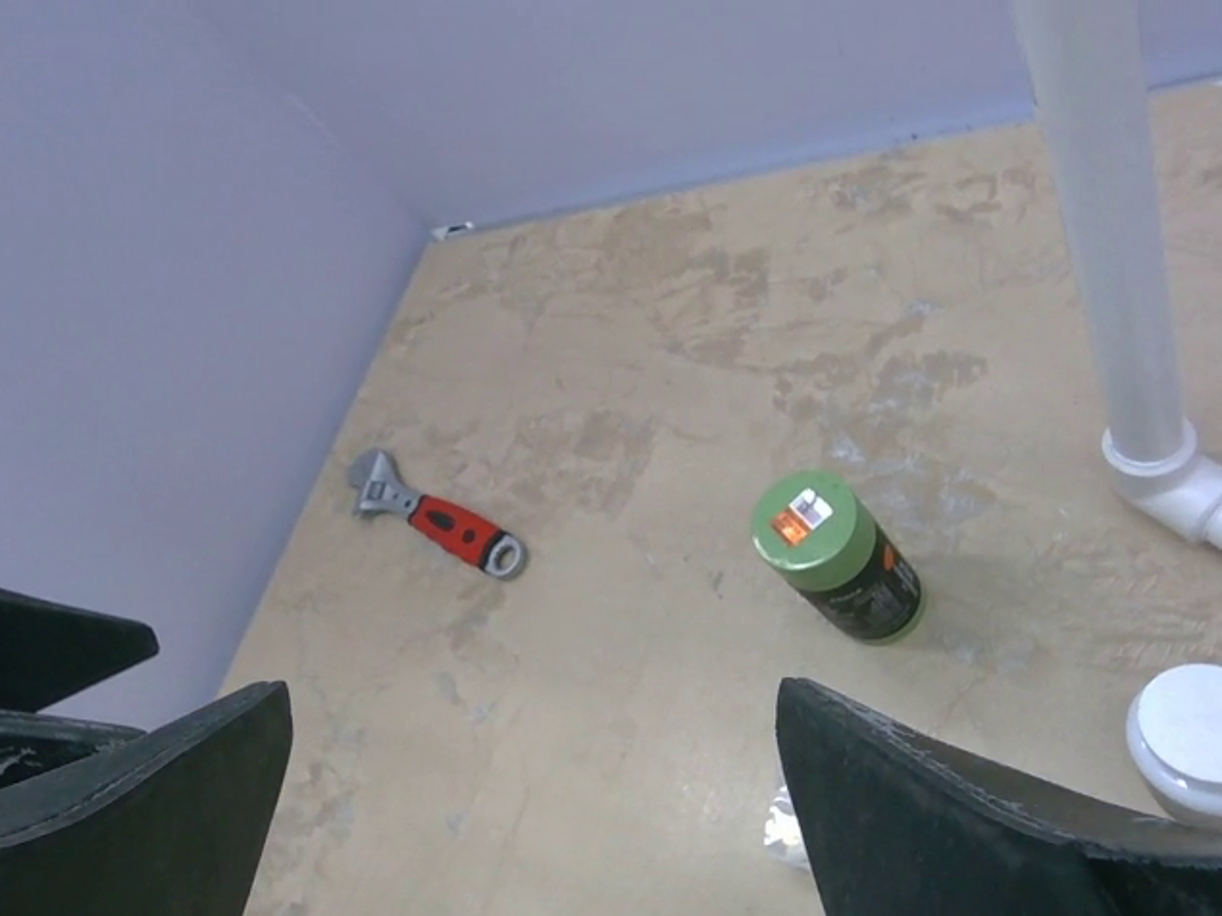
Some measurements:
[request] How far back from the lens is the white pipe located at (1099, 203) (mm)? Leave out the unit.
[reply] 241
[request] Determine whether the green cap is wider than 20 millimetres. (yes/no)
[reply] yes
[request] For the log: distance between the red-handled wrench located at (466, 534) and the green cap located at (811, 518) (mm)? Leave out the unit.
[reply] 329
